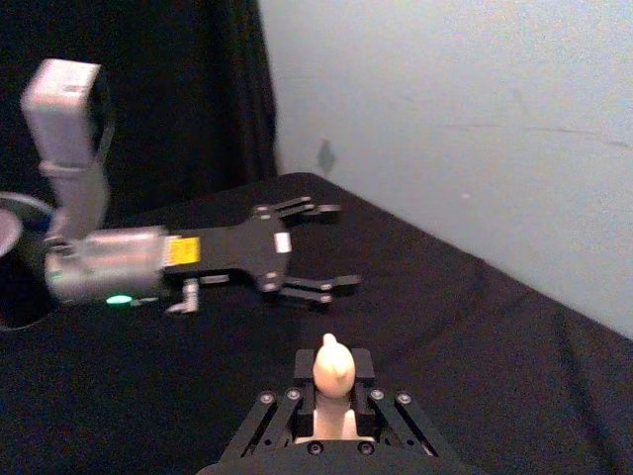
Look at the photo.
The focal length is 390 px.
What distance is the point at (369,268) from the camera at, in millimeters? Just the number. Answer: 504
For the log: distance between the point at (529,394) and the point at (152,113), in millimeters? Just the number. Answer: 804
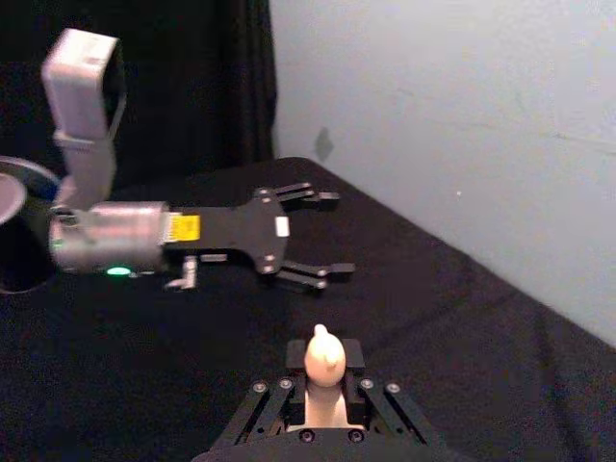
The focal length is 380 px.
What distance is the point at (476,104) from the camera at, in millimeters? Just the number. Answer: 438
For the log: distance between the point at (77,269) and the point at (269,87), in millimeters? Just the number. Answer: 686
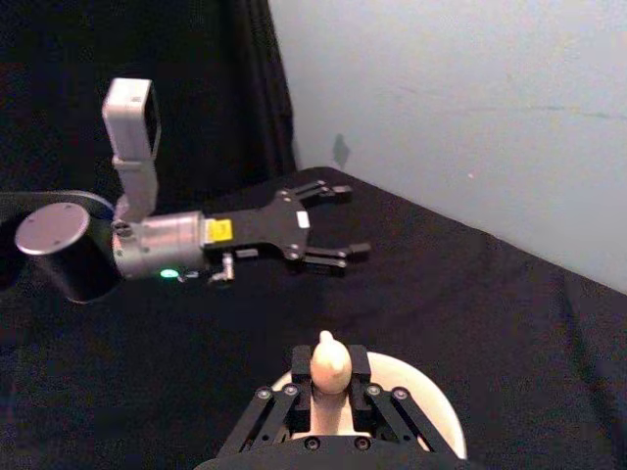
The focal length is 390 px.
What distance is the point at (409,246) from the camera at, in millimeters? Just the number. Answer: 537
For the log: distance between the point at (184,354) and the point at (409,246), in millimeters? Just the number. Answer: 320
